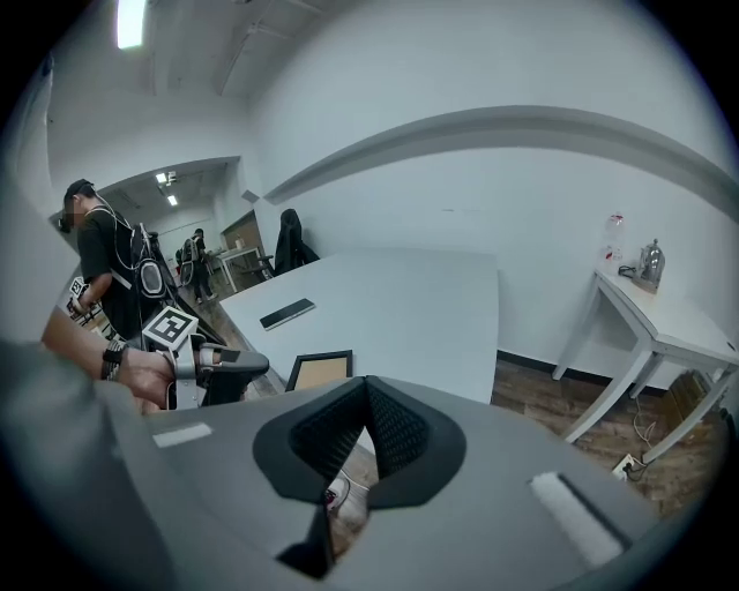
For this image, is the camera closer to the point at <419, 351> or not, when compared with the point at <340, 320>? (Y/N)
=> Y.
What's the depth of the point at <256, 204> in this frame? Answer in a sentence.
=> The point at <256, 204> sits about 1.976m away.
How far does the camera sit from the point at <266, 229>? Tell me briefly.
=> 2.064m from the camera.
